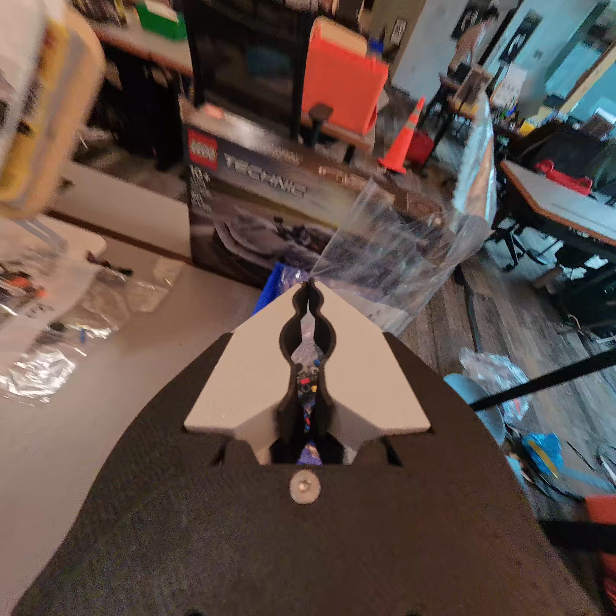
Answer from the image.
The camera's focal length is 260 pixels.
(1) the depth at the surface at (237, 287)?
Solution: Its depth is about 20.5 inches.
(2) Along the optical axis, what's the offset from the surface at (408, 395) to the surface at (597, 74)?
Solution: It's 159.7 inches farther away.
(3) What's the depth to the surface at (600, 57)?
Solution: It's 161.7 inches away.
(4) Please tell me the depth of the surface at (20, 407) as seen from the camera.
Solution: Looks like 12.4 inches.
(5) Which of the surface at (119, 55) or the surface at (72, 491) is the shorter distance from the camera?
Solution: Should be the surface at (72, 491).
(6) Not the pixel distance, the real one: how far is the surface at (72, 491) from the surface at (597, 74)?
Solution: Looks like 289.3 inches.
